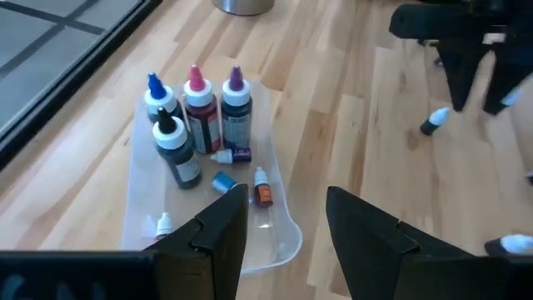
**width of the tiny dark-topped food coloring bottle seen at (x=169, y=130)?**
about 31 mm

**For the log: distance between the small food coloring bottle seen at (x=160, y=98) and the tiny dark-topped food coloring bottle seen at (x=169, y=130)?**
about 40 mm

